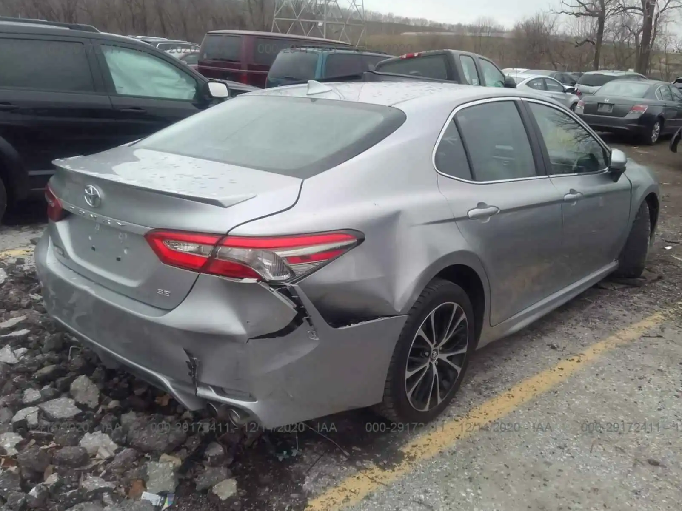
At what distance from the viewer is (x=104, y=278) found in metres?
2.59

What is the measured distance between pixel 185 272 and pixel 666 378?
9.82 feet

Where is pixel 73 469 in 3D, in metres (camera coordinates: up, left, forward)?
(-0.92, 1.15, 2.59)

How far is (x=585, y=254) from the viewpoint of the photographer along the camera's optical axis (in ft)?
13.6

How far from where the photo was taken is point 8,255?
4826 mm

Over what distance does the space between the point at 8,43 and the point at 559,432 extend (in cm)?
530

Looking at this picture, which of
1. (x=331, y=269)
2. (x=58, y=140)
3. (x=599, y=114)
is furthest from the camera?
(x=599, y=114)

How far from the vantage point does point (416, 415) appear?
2916 mm

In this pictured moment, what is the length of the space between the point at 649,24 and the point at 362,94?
3043 centimetres

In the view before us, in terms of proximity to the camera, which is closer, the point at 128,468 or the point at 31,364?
the point at 128,468

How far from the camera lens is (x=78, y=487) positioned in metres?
2.50

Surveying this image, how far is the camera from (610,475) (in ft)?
9.03

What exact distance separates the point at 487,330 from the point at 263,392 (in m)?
1.53

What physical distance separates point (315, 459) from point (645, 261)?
3.77m

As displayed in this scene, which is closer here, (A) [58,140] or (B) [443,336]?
(B) [443,336]

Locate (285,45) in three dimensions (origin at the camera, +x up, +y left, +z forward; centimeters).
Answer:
(439, 115, 1273)

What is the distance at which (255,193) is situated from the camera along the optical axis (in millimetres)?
2377

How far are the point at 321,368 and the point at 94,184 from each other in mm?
1277

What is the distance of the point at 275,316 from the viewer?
224cm

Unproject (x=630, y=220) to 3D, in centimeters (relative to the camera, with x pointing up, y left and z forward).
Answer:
(28, -231, 475)

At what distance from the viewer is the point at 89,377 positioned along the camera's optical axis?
3175 mm

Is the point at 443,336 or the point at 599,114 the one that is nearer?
the point at 443,336

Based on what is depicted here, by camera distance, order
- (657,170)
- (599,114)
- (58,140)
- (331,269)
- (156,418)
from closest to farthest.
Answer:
(331,269)
(156,418)
(58,140)
(657,170)
(599,114)
